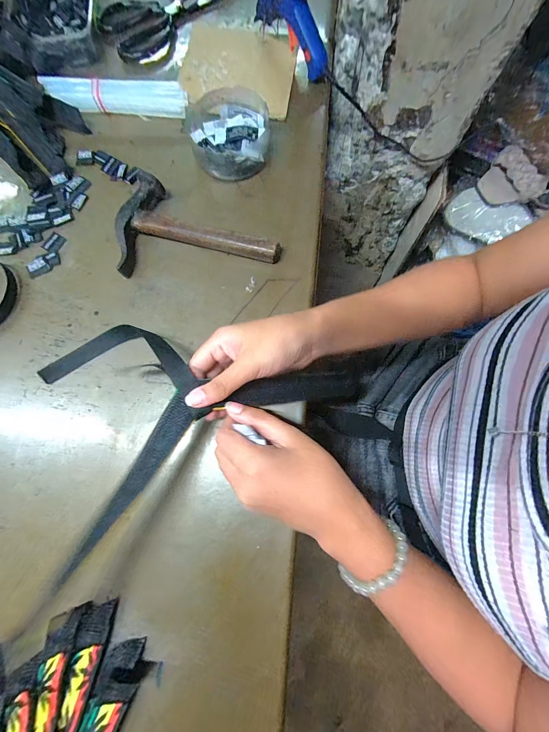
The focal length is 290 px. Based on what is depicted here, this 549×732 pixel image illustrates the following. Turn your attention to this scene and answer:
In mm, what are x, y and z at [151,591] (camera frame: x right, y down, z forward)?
(-109, 200, 258)

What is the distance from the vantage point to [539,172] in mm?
522

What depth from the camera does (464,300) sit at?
27.4 cm

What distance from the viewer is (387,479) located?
37.5 centimetres

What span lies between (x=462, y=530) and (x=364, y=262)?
0.688 meters

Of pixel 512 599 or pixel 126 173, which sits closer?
pixel 512 599

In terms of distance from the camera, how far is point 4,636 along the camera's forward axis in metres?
0.244

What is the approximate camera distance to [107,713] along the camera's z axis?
22.8cm

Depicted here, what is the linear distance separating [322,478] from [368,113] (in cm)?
50.2

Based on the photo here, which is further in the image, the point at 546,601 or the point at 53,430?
the point at 53,430

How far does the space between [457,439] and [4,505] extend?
0.411m

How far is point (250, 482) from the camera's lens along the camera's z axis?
0.652ft

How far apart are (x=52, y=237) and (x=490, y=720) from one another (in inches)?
23.76

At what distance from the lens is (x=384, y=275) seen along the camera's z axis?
0.793 meters

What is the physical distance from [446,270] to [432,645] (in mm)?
315

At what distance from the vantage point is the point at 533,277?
0.787 feet

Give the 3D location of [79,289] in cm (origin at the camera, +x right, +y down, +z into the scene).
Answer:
(-22.4, -8.8, 33.3)

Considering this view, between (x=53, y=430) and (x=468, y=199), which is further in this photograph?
(x=468, y=199)

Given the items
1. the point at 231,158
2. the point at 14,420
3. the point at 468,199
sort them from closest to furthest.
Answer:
the point at 14,420 → the point at 231,158 → the point at 468,199

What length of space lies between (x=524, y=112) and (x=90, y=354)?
816mm

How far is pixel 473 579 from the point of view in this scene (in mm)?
188

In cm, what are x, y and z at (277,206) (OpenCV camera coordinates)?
(0.3, -19.5, 35.4)

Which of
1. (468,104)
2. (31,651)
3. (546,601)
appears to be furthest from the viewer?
(468,104)
